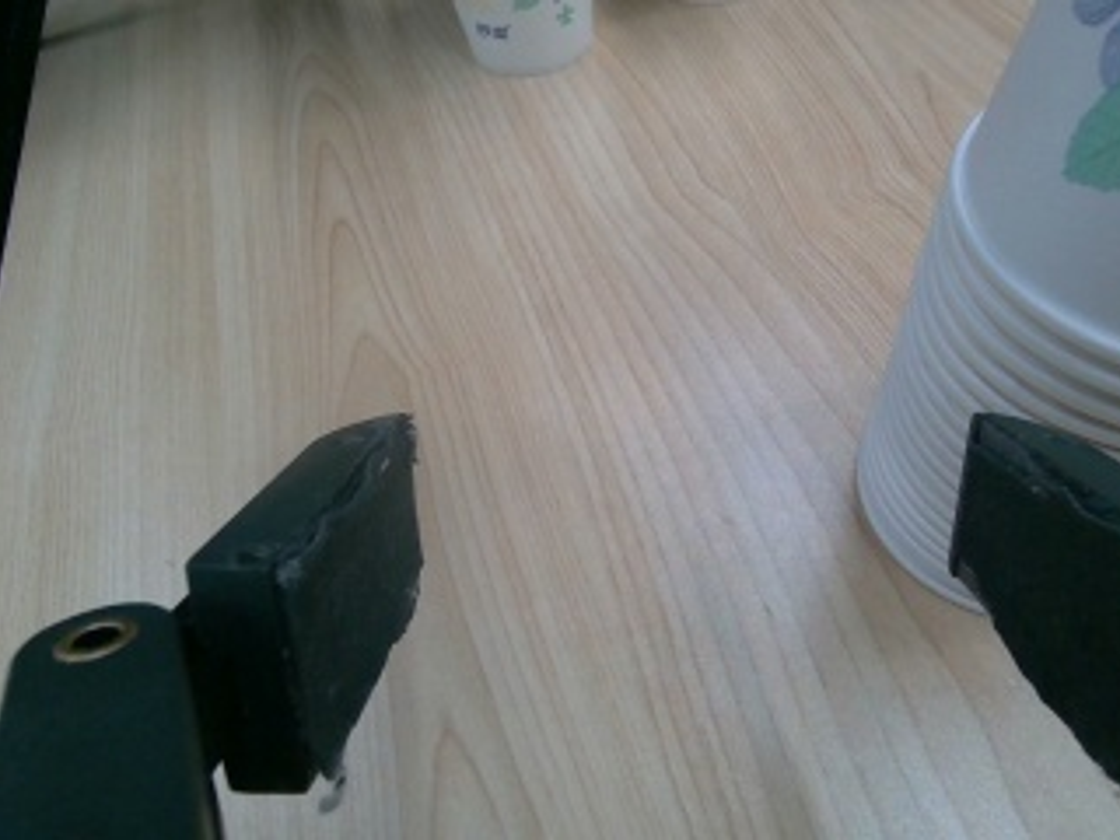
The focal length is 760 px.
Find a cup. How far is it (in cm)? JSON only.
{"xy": [530, 36], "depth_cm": 30.3}
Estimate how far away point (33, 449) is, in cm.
23.2
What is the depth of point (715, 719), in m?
0.171
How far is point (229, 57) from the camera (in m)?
0.344
